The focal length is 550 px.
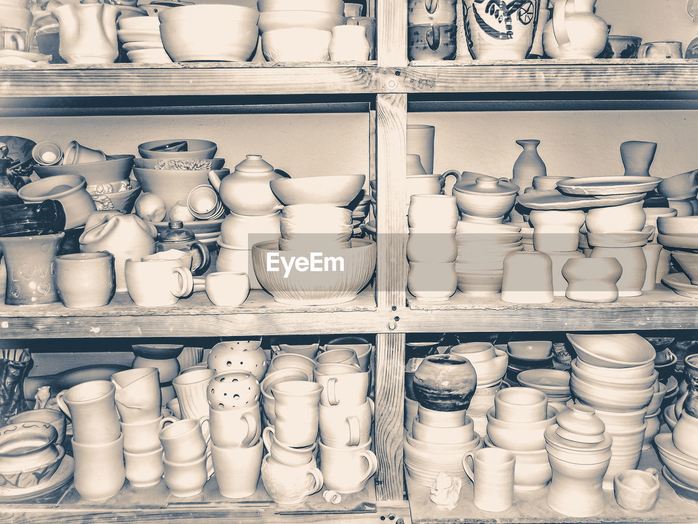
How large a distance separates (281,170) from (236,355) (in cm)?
56

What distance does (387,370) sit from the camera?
4.55 ft

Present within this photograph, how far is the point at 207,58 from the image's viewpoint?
1312 mm

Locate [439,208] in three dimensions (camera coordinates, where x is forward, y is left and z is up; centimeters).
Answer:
(133, -22, 13)

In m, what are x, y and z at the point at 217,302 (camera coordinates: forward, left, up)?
(1.37, 0.32, -0.10)

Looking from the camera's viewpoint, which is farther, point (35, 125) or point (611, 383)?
point (35, 125)

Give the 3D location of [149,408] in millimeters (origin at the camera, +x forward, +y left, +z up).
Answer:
(1428, 509, -375)

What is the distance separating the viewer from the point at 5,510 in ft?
4.60

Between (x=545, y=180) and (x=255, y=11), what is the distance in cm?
90

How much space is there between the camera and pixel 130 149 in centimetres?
183

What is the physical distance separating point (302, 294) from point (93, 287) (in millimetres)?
502

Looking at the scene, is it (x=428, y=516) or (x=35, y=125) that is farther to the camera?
(x=35, y=125)

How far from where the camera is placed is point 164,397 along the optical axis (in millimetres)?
1667

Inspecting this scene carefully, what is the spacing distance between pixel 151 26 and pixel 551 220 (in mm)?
1134

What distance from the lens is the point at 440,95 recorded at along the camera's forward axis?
5.15 ft

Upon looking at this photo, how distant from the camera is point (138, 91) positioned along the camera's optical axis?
50.3 inches

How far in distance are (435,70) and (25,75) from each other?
93cm

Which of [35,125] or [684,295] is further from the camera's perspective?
[35,125]

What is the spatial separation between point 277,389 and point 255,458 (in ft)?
0.61

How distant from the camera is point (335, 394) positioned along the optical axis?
1.37 m

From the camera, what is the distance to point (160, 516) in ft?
4.53
